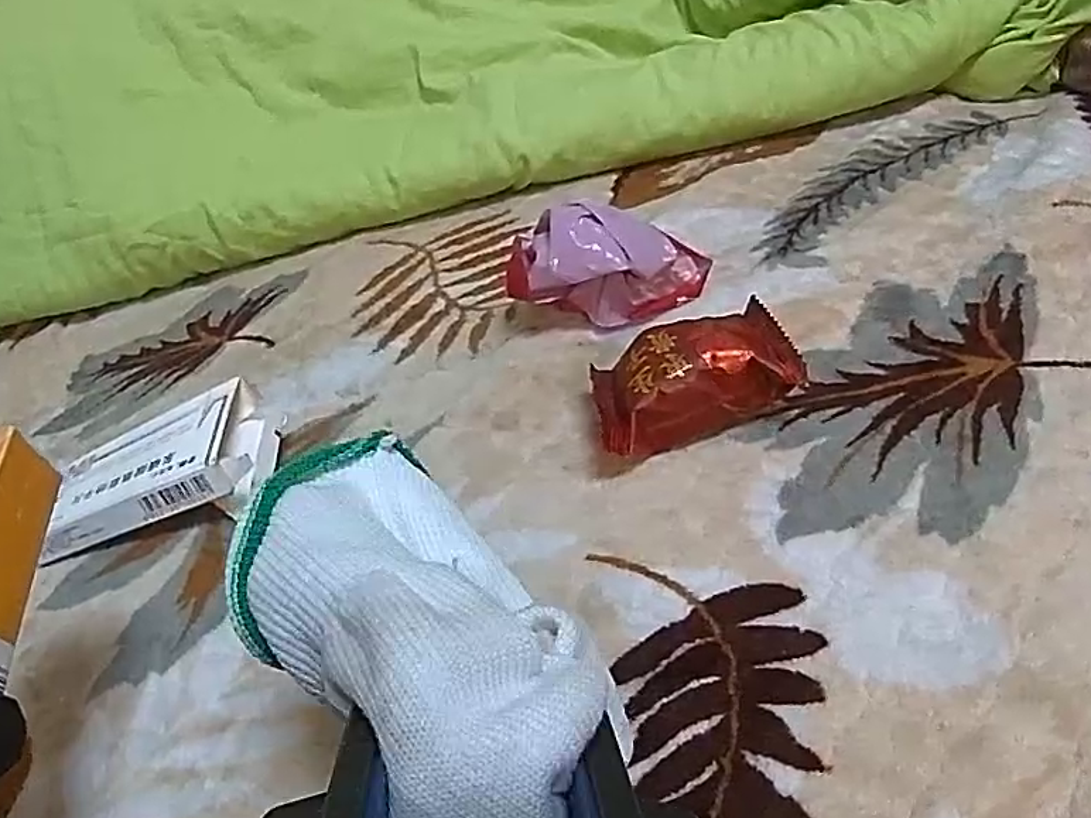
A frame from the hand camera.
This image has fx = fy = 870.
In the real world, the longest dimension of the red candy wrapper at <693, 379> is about 7.1 cm.
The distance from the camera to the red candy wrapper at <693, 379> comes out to 27.2 cm.
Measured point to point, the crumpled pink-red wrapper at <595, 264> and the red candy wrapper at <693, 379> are 6.9 cm apart.
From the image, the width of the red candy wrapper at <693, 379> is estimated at 3.9 cm.
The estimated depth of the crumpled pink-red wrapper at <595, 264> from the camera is 31.3 cm.
